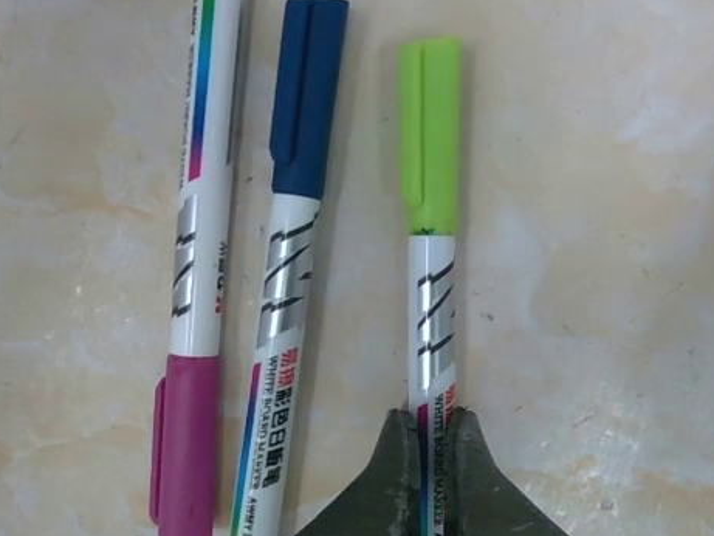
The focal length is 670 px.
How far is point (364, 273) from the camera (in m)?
0.15
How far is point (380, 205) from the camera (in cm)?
14.7
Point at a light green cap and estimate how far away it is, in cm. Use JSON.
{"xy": [428, 56], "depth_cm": 13.3}
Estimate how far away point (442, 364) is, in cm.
14.0
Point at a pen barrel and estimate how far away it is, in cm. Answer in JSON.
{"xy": [282, 318], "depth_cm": 13.9}
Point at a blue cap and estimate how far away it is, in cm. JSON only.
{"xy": [313, 13], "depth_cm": 13.3}
